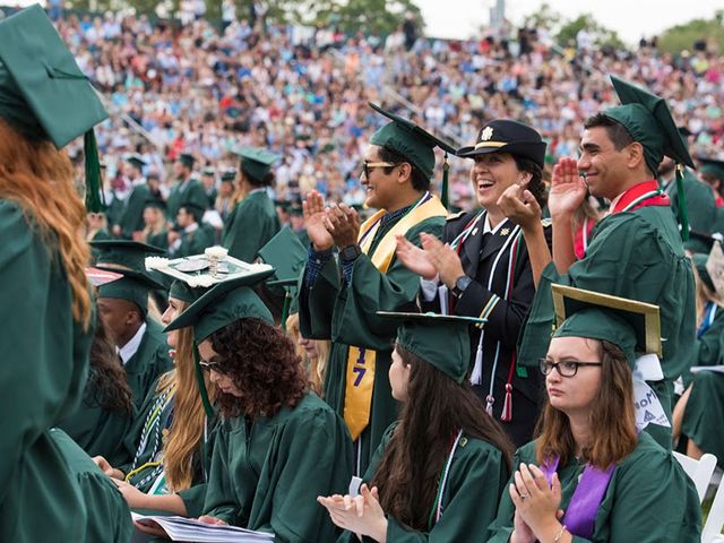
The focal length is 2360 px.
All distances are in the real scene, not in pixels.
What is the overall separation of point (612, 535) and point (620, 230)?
214cm

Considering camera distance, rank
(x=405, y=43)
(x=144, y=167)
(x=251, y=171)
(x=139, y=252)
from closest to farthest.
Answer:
(x=139, y=252), (x=251, y=171), (x=144, y=167), (x=405, y=43)

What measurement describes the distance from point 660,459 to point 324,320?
12.3 feet

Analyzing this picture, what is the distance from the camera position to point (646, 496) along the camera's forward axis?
7367 millimetres

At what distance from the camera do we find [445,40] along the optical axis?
75875mm

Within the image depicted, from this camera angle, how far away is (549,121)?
64.7 meters

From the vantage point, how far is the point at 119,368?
11586 millimetres

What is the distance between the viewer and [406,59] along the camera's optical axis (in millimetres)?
72187

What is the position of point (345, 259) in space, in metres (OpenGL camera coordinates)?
(-0.07, 0.05, -10.60)

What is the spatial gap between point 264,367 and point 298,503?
712 mm

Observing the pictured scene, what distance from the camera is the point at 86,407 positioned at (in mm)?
11586

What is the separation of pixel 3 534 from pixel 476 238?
20.4ft

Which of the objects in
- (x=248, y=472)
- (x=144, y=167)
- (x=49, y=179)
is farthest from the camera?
(x=144, y=167)

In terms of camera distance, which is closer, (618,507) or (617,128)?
(618,507)

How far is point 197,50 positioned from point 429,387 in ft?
186

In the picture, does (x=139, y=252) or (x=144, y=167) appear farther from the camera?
(x=144, y=167)

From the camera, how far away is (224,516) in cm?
961

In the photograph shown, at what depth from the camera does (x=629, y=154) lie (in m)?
9.90

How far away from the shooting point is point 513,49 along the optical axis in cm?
7606

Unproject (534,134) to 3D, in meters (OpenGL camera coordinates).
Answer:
(0.80, 0.63, -10.88)

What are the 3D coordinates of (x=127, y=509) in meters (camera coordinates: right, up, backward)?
(-0.63, -0.64, -6.32)

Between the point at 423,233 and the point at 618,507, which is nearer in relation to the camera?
the point at 618,507

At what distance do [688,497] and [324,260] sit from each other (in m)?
3.56
